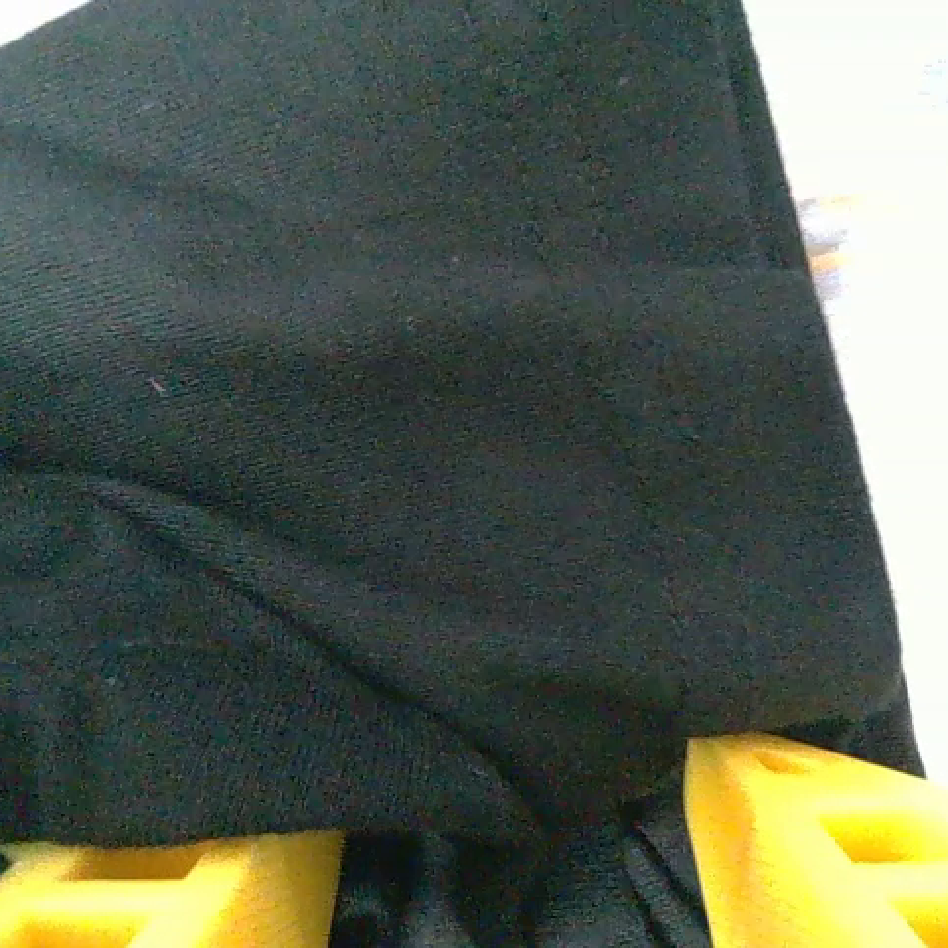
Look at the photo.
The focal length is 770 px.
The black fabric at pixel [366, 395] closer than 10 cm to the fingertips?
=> Yes.
